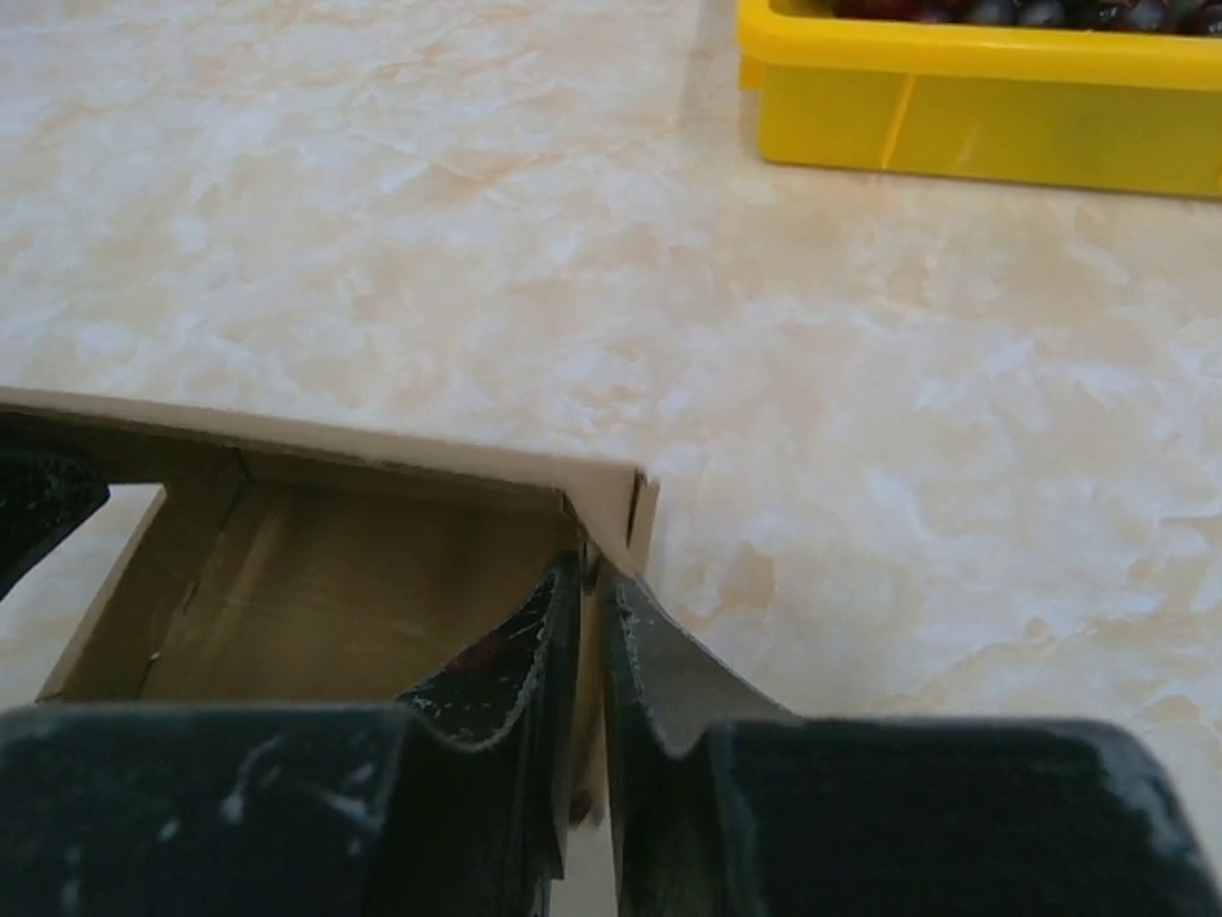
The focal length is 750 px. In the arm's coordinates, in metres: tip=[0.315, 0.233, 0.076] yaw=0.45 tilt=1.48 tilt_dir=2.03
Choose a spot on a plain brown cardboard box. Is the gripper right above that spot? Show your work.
Plain brown cardboard box: pixel (312, 562)
Where the gripper would land: (609, 672)
Error right in the picture ≈ -0.085 m
Error up in the picture ≈ 0.031 m
Picture right, in the arm's axes = (cos(yaw), sin(yaw)) = (cos(0.45), sin(0.45)) = (0.900, 0.435)
Picture up, in the arm's axes = (-sin(yaw), cos(yaw)) = (-0.435, 0.900)
Move = error right · picture right + error up · picture up = -0.085 · (0.900, 0.435) + 0.031 · (-0.435, 0.900) = (-0.090, -0.009) m
Goal = tip + move = (0.315, 0.233) + (-0.090, -0.009) = (0.225, 0.224) m
Distance to move = √((-0.090)² + (-0.009)²) = 0.090 m
Lined up (within 0.02 m)? 0.090 ≥ 0.02, so no
